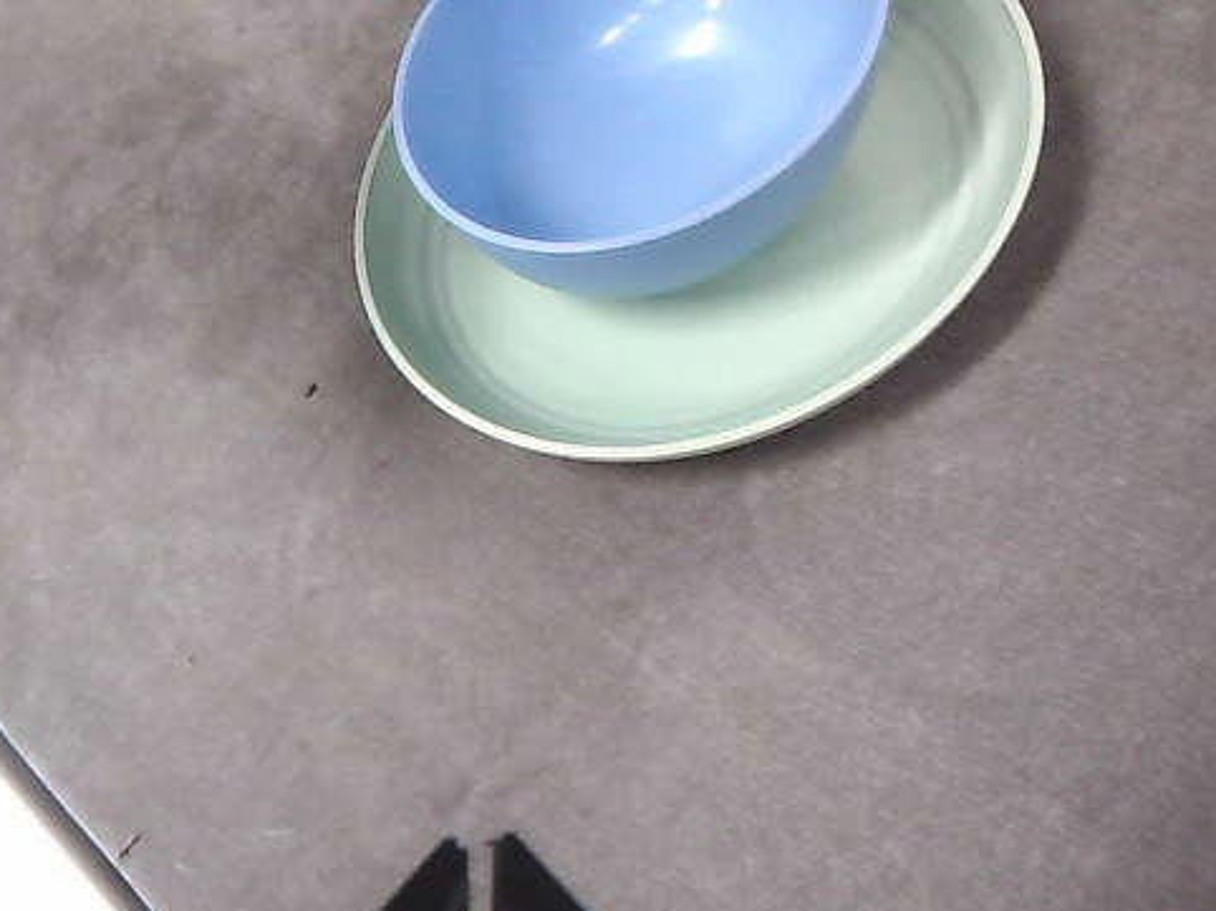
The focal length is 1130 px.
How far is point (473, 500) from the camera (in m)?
0.34
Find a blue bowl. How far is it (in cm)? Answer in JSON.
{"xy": [619, 145], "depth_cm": 35.8}
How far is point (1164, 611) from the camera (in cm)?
26.6
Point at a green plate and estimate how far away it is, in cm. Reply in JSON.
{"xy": [720, 364], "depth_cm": 32.4}
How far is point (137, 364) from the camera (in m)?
0.41
